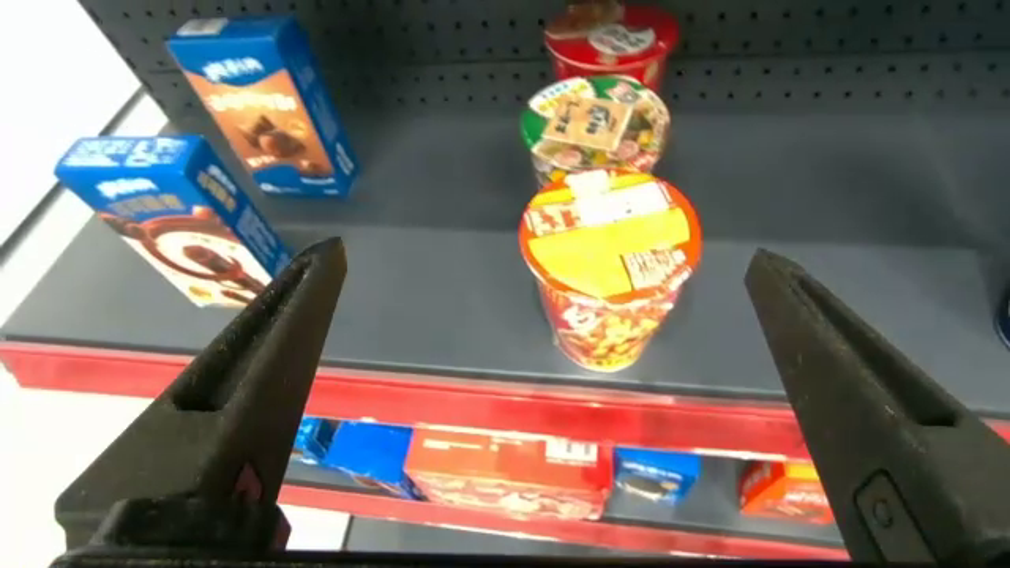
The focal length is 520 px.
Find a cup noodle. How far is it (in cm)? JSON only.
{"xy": [608, 229], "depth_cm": 27.3}
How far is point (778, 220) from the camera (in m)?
0.406
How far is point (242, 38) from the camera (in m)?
0.346
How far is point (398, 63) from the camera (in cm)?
49.6
